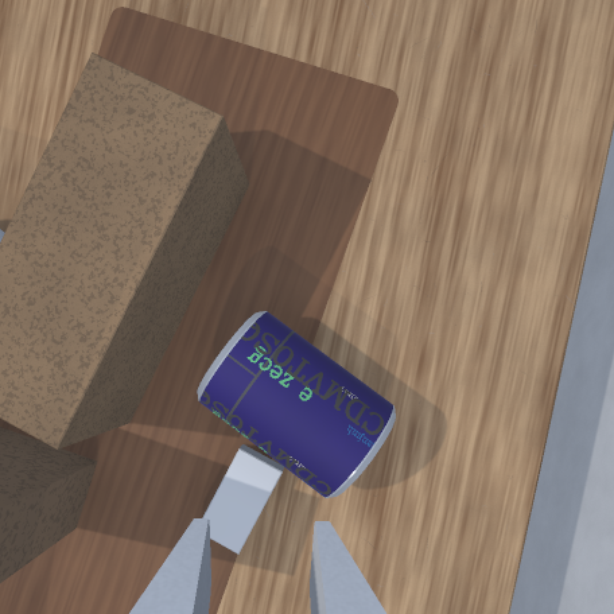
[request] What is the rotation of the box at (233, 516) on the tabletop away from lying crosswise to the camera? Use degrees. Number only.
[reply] 62
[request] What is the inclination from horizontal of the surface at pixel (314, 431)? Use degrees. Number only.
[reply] 5
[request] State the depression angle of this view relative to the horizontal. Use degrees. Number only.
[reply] 85
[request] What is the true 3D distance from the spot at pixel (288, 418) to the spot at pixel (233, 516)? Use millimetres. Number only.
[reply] 100
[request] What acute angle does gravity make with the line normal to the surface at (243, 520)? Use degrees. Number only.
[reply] 0
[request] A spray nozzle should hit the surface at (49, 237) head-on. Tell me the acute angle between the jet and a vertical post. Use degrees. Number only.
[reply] 0
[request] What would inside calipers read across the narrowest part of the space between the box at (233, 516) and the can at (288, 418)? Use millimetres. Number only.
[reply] 11
